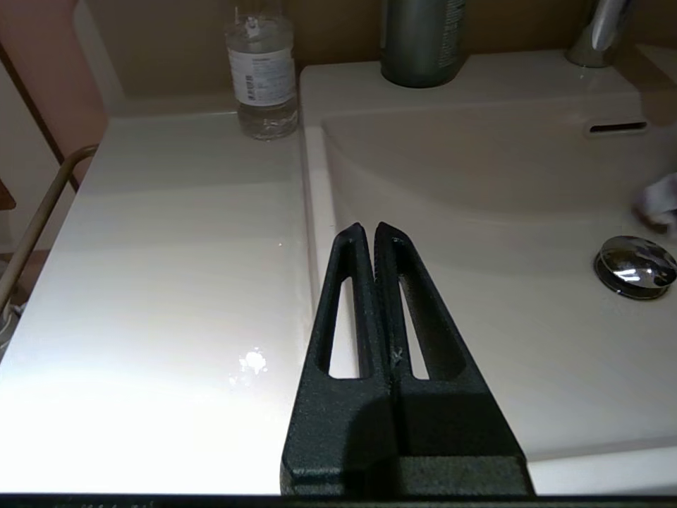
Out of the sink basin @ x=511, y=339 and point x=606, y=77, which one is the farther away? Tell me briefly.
Probably point x=606, y=77.
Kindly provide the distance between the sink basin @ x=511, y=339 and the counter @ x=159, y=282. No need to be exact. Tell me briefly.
Somewhere around 29 cm.
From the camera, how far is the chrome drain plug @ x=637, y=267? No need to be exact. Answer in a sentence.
Its depth is about 43 cm.
